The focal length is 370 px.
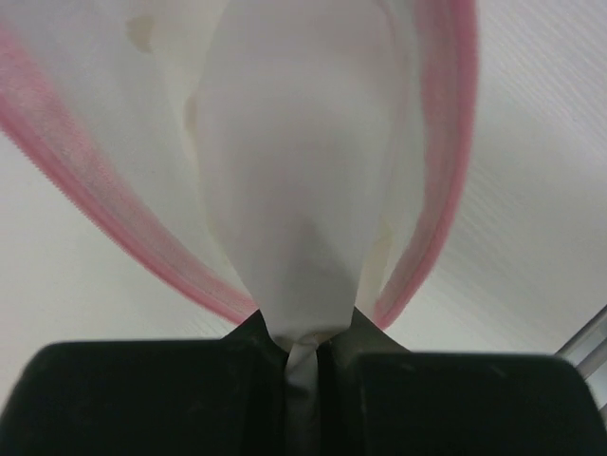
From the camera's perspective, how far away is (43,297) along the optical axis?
227 mm

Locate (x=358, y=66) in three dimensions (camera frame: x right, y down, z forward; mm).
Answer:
(29, -94, 213)

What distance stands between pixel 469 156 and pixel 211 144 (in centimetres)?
15.0

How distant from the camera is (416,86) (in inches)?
8.48

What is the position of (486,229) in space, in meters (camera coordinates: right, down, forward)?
(0.103, 0.000, 0.213)

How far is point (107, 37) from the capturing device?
0.687 ft

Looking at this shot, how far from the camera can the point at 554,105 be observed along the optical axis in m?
0.203

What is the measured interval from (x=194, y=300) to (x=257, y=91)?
0.427 feet

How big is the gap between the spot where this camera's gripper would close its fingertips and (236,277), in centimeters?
9.4

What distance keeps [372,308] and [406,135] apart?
0.348 feet

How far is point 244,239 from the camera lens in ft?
0.736

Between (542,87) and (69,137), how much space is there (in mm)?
274

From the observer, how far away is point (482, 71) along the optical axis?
203 millimetres

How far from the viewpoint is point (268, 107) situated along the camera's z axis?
216 millimetres

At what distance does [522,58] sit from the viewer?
20.1cm

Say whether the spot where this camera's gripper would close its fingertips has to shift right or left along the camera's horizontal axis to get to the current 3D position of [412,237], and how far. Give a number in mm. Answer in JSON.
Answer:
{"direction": "right", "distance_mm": 62}

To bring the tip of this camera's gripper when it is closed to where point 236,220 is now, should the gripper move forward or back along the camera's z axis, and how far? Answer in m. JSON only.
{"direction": "forward", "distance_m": 0.075}

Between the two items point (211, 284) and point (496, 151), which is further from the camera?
point (211, 284)

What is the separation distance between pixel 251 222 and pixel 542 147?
172 mm

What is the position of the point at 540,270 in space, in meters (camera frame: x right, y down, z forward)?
(0.135, 0.024, 0.214)

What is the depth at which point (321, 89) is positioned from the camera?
0.214 m

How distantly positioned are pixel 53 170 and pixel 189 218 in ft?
0.278

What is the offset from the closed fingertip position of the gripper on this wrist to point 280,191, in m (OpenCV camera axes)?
(-0.018, -0.041, 0.071)
